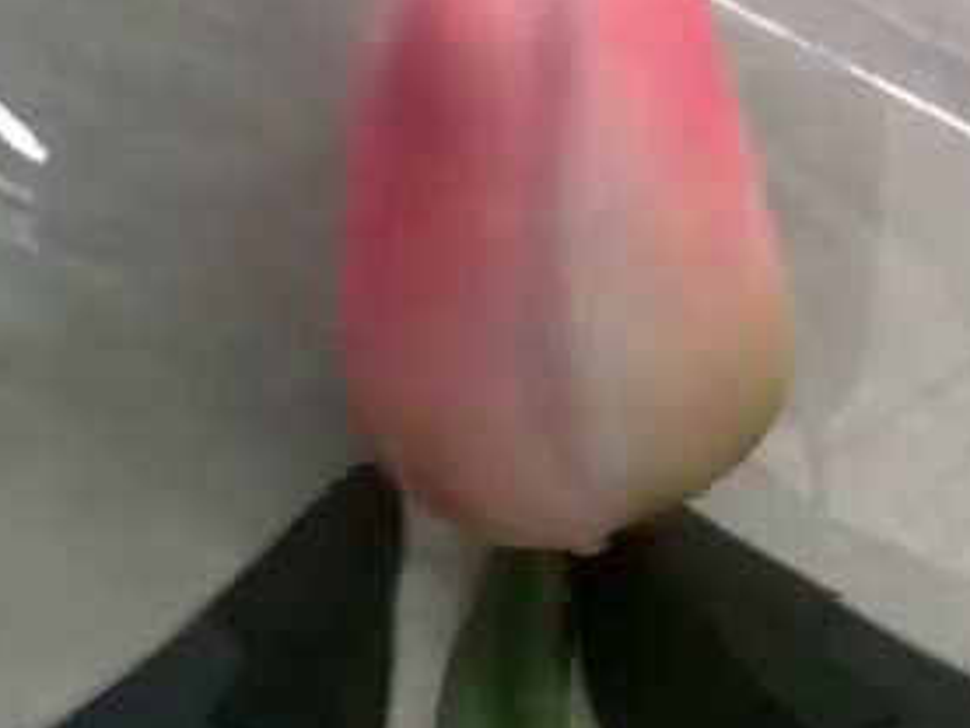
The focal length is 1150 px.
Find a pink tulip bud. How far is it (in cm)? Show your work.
Position in the image: (562, 271)
Edges: (351, 203), (765, 203)
Size in pixels = 765 - 351 = 414 px
Real size ≈ 3.1 cm
Distance from the camera = focal length · real size / size in pixels = 1150 · 3.1 / 414 = 8.6 cm
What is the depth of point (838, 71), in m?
0.10
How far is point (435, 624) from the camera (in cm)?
10.9
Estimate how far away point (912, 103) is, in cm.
10.4
